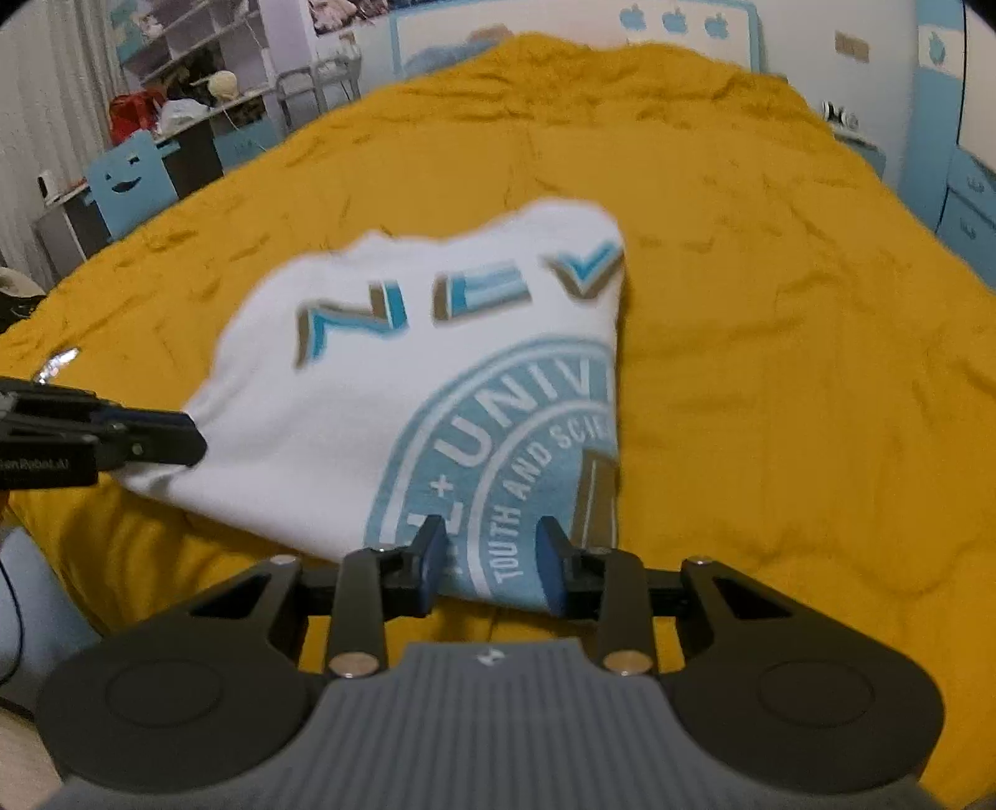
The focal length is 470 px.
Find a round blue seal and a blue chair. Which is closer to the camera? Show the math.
Round blue seal: at (498, 448), depth ≈ 17.5 cm
Blue chair: at (131, 182), depth ≈ 136.1 cm
Comparison: 17.5 < 136.1
Answer: round blue seal
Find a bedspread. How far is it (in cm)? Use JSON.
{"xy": [777, 374], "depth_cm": 20.7}
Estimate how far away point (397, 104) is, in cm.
109.5
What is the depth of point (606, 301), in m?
0.227
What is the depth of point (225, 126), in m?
1.657
